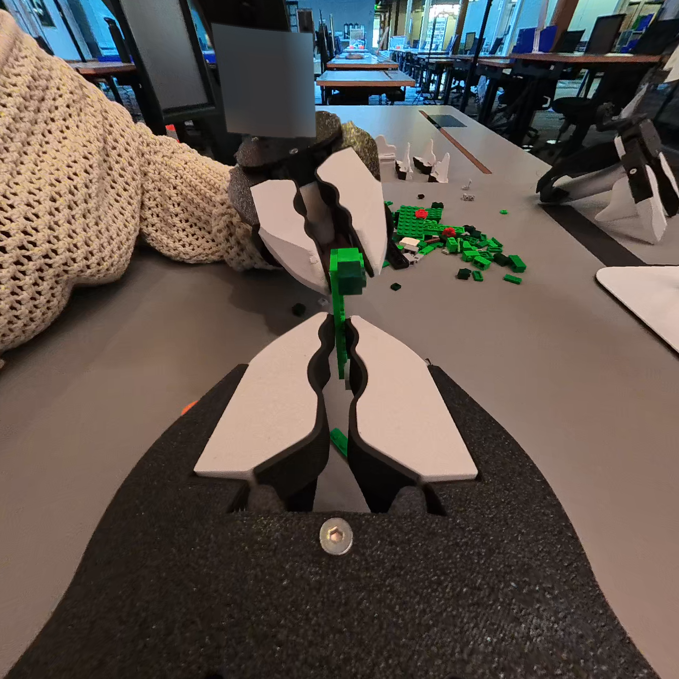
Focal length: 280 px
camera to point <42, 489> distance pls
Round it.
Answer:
0.16 m
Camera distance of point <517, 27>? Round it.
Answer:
4.57 m
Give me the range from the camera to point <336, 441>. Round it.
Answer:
0.18 m
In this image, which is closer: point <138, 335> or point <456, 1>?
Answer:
Point <138, 335>
